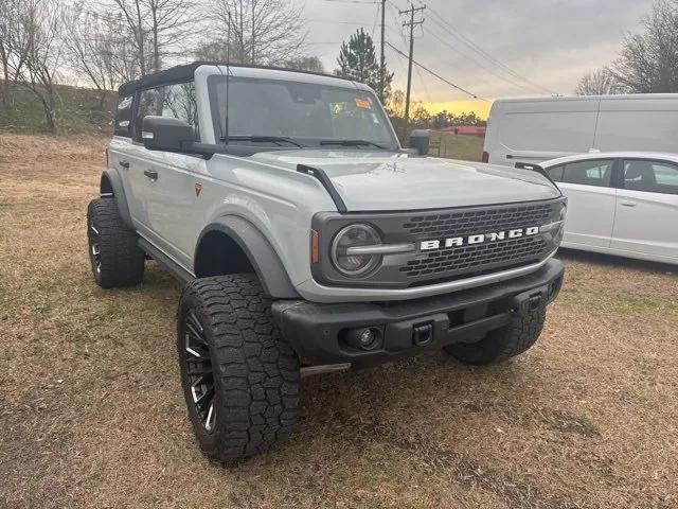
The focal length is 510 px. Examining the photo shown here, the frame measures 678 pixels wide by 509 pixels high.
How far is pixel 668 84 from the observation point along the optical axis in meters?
26.0

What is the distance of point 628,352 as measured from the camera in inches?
151

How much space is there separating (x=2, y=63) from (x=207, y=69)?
2155 centimetres

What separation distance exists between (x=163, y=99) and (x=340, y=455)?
114 inches

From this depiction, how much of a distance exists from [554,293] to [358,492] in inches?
59.8

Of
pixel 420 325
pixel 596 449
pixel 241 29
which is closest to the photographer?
pixel 420 325

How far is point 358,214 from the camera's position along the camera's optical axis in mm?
1979

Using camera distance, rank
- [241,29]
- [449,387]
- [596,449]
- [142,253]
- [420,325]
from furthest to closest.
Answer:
[241,29] > [142,253] > [449,387] > [596,449] > [420,325]

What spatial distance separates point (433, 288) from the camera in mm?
2209

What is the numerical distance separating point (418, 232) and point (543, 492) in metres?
1.35

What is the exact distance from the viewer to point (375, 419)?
113 inches

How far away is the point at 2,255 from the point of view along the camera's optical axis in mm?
5828

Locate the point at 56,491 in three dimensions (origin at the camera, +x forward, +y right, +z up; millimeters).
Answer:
(2254, -1251, -1049)

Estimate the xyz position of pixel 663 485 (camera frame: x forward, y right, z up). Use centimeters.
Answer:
(241, 154, -109)

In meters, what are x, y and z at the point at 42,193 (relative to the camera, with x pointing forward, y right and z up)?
(10.91, -6.35, 1.31)

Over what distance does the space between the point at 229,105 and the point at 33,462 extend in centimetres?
218

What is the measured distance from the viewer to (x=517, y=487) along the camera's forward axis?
236 cm

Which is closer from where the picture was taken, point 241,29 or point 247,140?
point 247,140

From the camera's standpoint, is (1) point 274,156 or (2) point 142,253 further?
(2) point 142,253

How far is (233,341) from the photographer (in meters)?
2.23

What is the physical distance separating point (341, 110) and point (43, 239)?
200 inches

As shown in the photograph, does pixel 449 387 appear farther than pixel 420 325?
Yes

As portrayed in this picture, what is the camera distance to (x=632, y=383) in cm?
335
